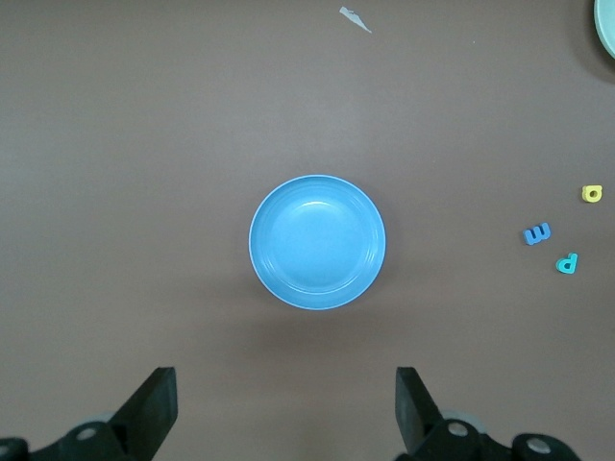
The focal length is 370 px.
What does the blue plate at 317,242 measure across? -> ~19.7 centimetres.
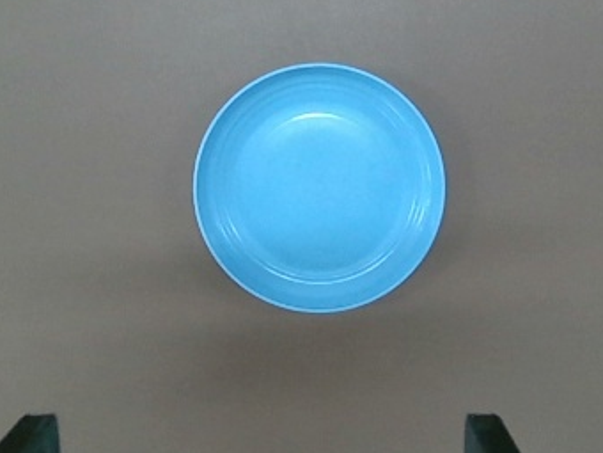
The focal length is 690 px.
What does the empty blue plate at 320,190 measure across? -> ~19.7 centimetres.
